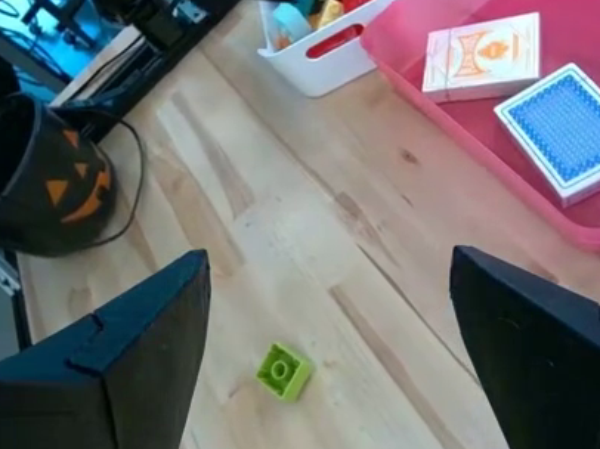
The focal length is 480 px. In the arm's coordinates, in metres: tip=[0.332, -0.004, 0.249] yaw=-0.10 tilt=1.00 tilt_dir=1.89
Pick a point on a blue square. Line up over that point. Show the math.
Blue square: at (578, 135)
Going straight down, the gripper lands at: (532, 397)
Error right in the picture ≈ 0.070 m
Error up in the picture ≈ 0.163 m
Picture right, in the arm's axes = (cos(yaw), sin(yaw)) = (cos(-0.10), sin(-0.10)) = (0.995, -0.100)
Picture up, in the arm's axes = (-sin(yaw), cos(yaw)) = (0.100, 0.995)
Move = error right × picture right + error up × picture up = 0.070 × (0.995, -0.100) + 0.163 × (0.100, 0.995) = (0.086, 0.155) m
Goal = tip + move = (0.332, -0.004) + (0.086, 0.155) = (0.418, 0.151) m
Length of the move = √(0.086² + 0.155²) = 0.177 m
Lined up before the move (within 0.02 m)? 0.177 ≥ 0.02, so no
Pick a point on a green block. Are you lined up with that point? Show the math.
Green block: at (285, 368)
Going straight down, the gripper lands at: (532, 397)
Error right in the picture ≈ -0.167 m
Error up in the picture ≈ 0.029 m
Picture right, in the arm's axes = (cos(yaw), sin(yaw)) = (cos(-0.10), sin(-0.10)) = (0.995, -0.100)
Picture up, in the arm's axes = (-sin(yaw), cos(yaw)) = (0.100, 0.995)
Move = error right × picture right + error up × picture up = -0.167 × (0.995, -0.100) + 0.029 × (0.100, 0.995) = (-0.163, 0.046) m
Goal = tip + move = (0.332, -0.004) + (-0.163, 0.046) = (0.169, 0.042) m
Length of the move = √((-0.163)² + 0.046²) = 0.169 m
Lined up (within 0.02 m)? 0.169 ≥ 0.02, so no
